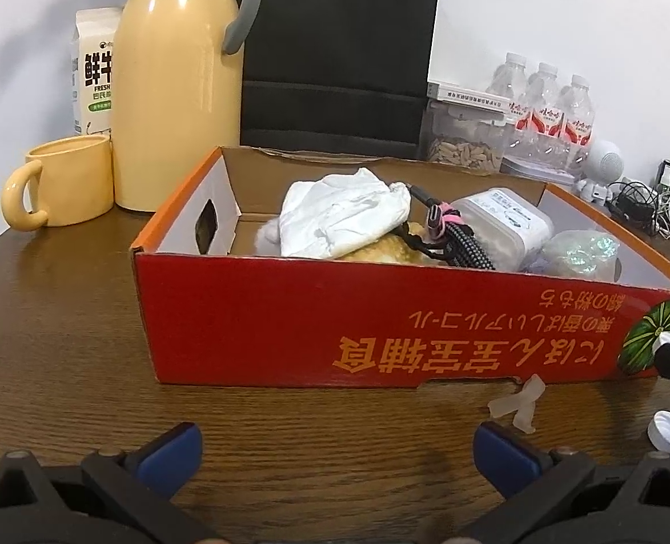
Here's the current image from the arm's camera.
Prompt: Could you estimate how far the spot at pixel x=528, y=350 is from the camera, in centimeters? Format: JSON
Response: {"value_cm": 20.0}

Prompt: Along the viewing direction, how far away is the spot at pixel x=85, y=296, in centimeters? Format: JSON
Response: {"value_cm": 25.8}

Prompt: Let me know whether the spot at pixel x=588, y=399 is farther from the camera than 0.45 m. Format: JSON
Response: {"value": false}

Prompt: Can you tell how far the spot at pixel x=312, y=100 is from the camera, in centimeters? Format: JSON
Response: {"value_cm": 50.2}

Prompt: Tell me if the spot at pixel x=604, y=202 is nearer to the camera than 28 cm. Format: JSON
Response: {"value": false}

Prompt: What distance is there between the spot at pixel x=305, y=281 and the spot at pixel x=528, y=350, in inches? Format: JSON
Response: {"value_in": 4.7}

